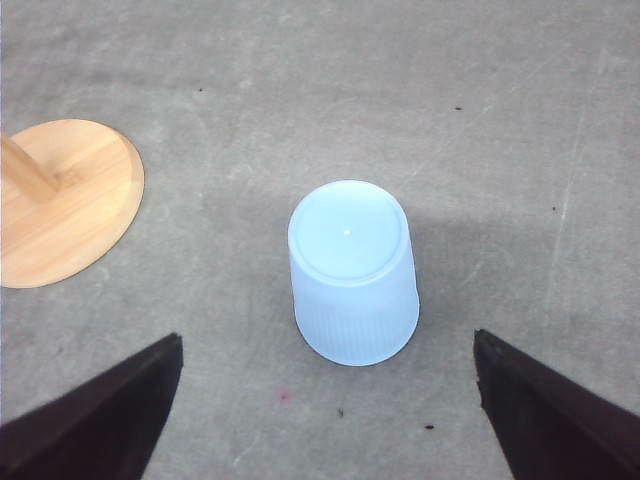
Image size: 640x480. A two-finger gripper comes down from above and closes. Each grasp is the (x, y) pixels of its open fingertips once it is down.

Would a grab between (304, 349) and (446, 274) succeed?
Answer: No

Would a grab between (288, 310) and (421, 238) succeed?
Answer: Yes

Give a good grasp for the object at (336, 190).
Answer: [[275, 282], [428, 262]]

